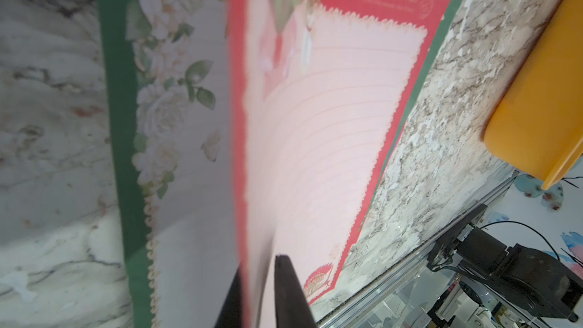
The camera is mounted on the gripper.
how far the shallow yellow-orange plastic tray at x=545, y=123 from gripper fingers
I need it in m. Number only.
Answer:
0.327
